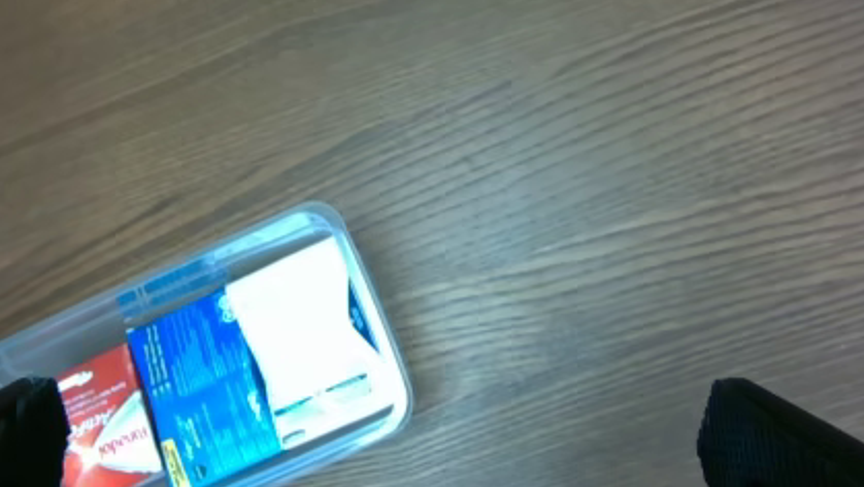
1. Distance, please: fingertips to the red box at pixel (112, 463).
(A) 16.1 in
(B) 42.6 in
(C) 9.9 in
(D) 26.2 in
A
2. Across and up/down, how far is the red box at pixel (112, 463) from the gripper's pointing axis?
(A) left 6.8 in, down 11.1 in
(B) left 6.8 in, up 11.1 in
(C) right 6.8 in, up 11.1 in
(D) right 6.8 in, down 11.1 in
A
